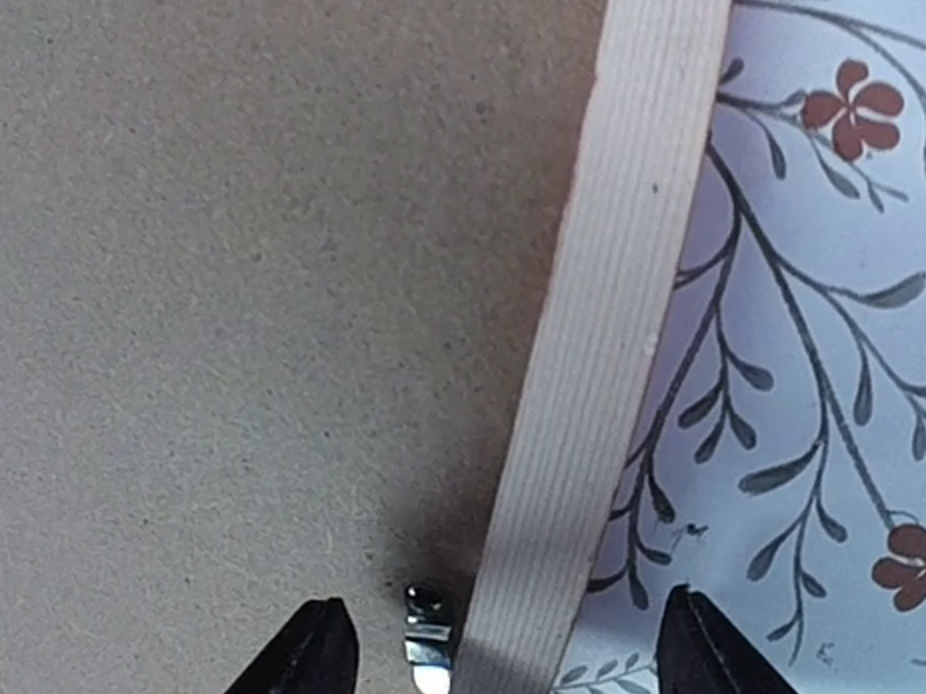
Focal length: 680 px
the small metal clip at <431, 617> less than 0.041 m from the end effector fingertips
Yes.

